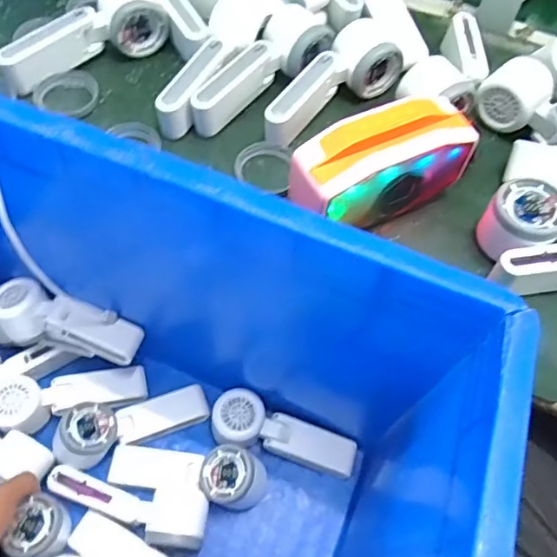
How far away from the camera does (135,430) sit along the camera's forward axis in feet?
1.96

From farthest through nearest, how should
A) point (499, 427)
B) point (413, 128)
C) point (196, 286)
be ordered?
point (196, 286), point (413, 128), point (499, 427)

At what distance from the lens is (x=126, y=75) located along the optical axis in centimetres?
54.2

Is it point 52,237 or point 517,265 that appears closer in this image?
point 517,265

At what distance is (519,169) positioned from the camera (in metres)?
0.48

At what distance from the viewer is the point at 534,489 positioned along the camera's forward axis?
416mm

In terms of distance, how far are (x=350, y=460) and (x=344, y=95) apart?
39.4 cm

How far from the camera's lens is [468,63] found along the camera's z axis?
0.52 m

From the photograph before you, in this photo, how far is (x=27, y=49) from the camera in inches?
19.61

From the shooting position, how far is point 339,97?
538 mm

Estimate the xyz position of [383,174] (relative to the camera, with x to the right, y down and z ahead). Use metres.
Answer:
(0.078, -0.078, 0.401)

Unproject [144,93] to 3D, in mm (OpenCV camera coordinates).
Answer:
(-132, -183, 527)

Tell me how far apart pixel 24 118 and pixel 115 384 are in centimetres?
33.1

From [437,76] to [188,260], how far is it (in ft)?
1.07

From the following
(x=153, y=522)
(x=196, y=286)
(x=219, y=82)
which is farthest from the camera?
(x=196, y=286)

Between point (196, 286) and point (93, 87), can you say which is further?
point (196, 286)

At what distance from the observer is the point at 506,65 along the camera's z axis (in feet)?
1.73

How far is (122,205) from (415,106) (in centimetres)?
33.3

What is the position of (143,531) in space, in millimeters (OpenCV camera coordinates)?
(-136, 255, 539)

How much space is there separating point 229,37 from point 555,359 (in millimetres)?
410

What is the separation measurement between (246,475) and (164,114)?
361 millimetres

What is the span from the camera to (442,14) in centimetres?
61.1

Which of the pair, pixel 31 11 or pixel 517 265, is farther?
pixel 31 11
